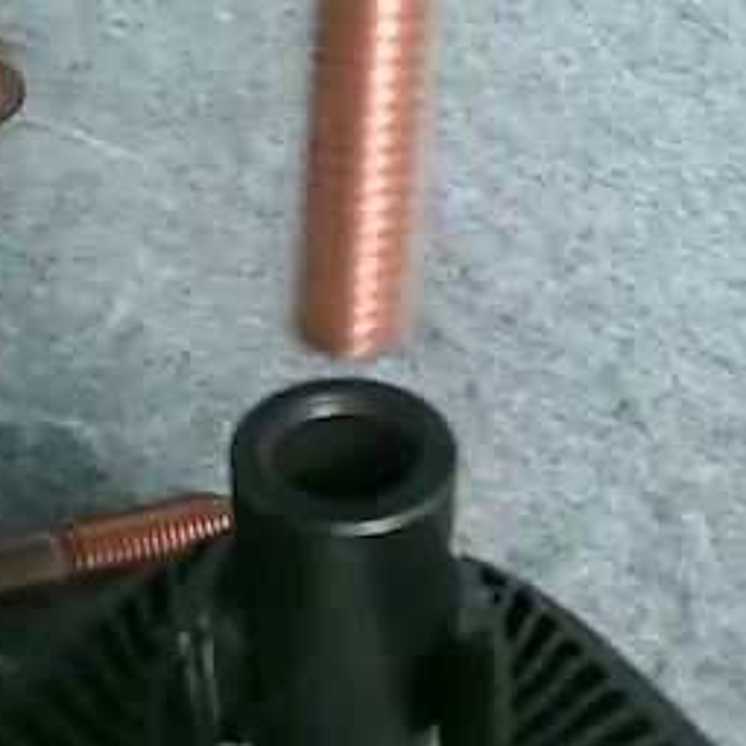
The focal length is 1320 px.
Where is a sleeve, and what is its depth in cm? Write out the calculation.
Pixel: (343, 595)
Endpoints: (220, 589), (460, 589)
Size in pixels = 460 − 220 = 240 px
Real size ≈ 2.1 cm
Depth = focal length × real size ÷ size in pixels = 1320 × 2.1 ÷ 240 = 11.6 cm
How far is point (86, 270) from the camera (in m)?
0.232
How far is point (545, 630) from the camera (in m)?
0.114
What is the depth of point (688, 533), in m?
0.245
